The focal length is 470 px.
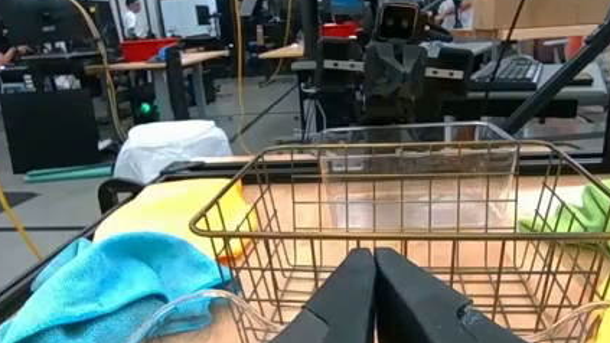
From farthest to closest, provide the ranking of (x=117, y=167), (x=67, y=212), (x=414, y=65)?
1. (x=67, y=212)
2. (x=117, y=167)
3. (x=414, y=65)

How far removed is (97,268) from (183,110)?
431.2 centimetres

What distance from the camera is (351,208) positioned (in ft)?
1.907

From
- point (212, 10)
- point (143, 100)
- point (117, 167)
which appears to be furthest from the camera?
point (212, 10)

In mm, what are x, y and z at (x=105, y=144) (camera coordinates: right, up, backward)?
(-1874, 246, -4522)

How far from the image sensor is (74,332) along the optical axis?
1.136ft

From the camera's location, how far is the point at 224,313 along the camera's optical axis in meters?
0.416

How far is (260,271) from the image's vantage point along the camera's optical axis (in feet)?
1.614

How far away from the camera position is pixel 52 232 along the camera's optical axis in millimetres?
3016

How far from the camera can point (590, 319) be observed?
0.316m

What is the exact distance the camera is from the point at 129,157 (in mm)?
2557

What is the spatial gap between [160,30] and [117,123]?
5.243 feet

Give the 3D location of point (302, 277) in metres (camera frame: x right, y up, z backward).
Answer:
(-0.003, -0.110, -0.479)

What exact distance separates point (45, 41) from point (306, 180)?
14.272ft

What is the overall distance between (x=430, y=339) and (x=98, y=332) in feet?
1.152

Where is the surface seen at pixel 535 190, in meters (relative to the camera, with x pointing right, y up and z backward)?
(0.333, -0.028, -0.656)

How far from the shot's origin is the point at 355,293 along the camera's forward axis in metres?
0.080

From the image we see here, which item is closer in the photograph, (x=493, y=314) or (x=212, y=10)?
(x=493, y=314)

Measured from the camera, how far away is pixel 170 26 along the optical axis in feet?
18.716

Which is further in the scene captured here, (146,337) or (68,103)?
(68,103)

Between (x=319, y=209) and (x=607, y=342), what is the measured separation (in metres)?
0.365

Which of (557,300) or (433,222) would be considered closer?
(557,300)

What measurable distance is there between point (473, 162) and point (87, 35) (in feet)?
15.561
